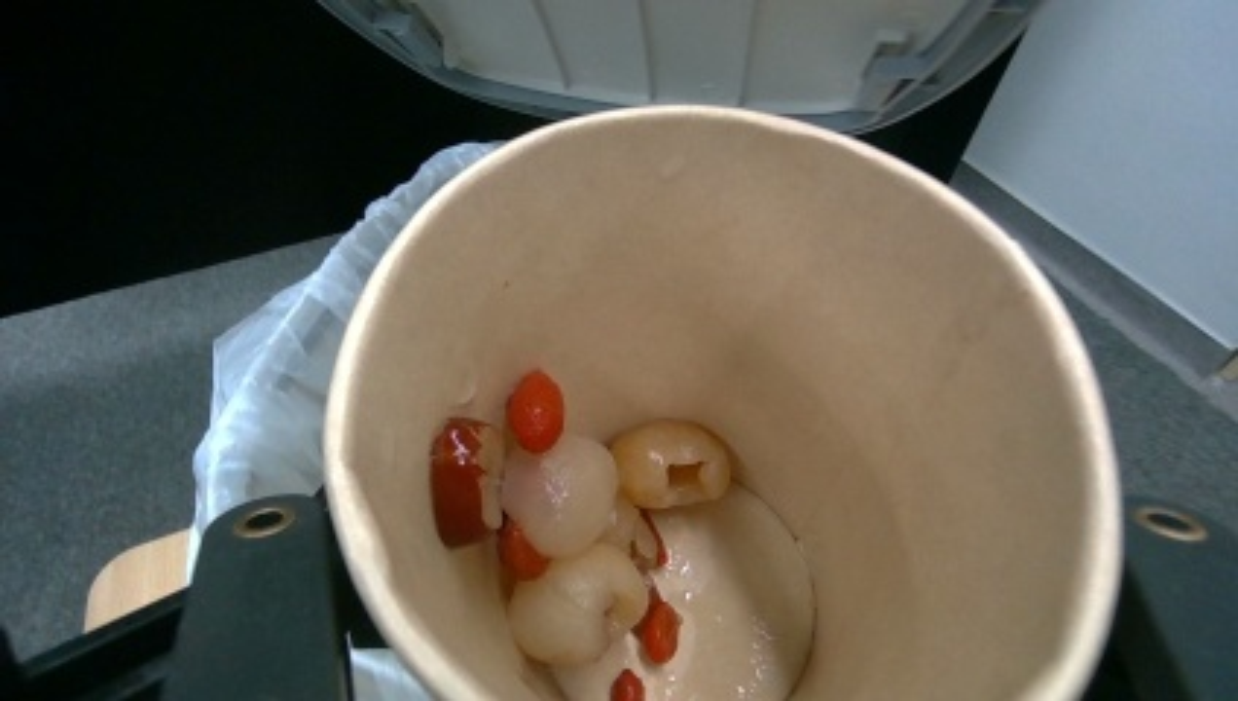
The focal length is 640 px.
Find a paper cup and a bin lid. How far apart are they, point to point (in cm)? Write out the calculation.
Paper cup: at (731, 395), depth: about 15.2 cm
Bin lid: at (673, 45), depth: about 20.4 cm
Offset across the image: about 11.0 cm
Depth offset = 20.4 - 15.2 = 5.2 cm
Total distance = sqrt(offset across the image^2 + depth offset^2) = sqrt(11.0^2 + 5.2^2) = 12.2 cm
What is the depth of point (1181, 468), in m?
1.110
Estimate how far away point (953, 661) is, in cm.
7.2
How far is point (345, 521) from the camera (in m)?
0.062
